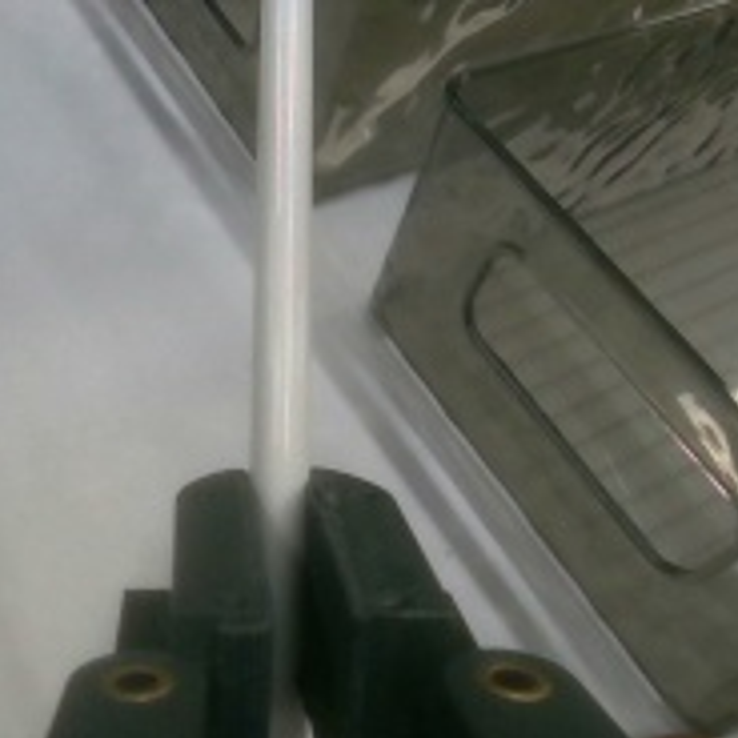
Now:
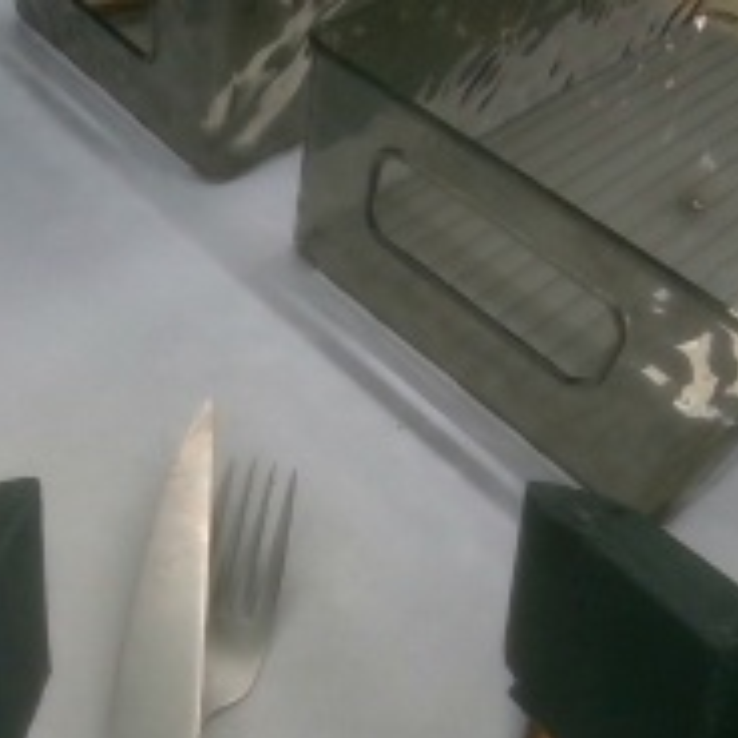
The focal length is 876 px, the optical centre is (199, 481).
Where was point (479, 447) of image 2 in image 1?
[532, 594]
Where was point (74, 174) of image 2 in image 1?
[136, 162]
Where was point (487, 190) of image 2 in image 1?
[621, 330]
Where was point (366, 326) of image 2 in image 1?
[433, 419]
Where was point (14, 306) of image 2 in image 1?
[38, 314]
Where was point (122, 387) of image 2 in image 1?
[143, 439]
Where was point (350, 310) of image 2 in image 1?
[418, 395]
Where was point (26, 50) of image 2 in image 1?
out of view
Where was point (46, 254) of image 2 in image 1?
[86, 256]
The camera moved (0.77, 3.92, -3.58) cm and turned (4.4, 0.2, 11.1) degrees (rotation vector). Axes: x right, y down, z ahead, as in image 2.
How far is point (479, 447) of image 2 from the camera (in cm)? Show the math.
Same point in image 1: (532, 594)
Lens distortion: small
With the camera's turn undone = (532, 594) rotated by (-4.4, -0.2, -11.1) degrees = (554, 596)
Disparity in y = 596 - 447 = 149 px
Pixels from centre = 596 - 481 = 115 px
Depth = (focal length × move down - pixels from centre × move ahead) / disparity = (876 × 3.92 - 115 × (-3.58)) / 149 = (3433.92 - (-411.7)) / 149 = 3845.62 / 149 = 25.8 cm
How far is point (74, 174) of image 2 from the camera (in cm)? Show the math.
Same point in image 1: (136, 162)
Lens distortion: small
With the camera's turn undone = (136, 162) rotated by (-4.4, -0.2, -11.1) degrees = (82, 254)
Disparity in y = 254 - 174 = 80 px
Pixels from centre = 254 - 481 = -227 px
Depth = (focal length × move down - pixels from centre × move ahead) / disparity = (876 × 3.92 - (-227) × (-3.58)) / 80 = (3433.92 - 812.66) / 80 = 2621.26 / 80 = 32.8 cm
